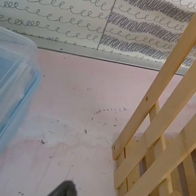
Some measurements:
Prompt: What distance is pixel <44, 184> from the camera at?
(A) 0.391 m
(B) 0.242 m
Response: (A) 0.391 m

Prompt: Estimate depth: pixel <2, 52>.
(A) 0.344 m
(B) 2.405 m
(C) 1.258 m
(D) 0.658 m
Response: (A) 0.344 m

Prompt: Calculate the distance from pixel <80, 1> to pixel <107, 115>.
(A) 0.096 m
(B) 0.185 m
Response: (B) 0.185 m

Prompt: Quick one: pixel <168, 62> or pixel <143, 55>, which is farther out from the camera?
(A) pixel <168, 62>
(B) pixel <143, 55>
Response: (B) pixel <143, 55>

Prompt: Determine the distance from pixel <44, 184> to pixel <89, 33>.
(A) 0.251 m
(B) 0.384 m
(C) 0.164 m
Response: (A) 0.251 m

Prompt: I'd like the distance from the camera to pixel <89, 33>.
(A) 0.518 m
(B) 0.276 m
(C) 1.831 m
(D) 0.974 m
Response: (A) 0.518 m

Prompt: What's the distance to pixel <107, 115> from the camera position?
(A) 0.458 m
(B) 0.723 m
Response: (A) 0.458 m

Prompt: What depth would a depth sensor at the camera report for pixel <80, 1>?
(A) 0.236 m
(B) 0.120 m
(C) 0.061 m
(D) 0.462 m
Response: (D) 0.462 m

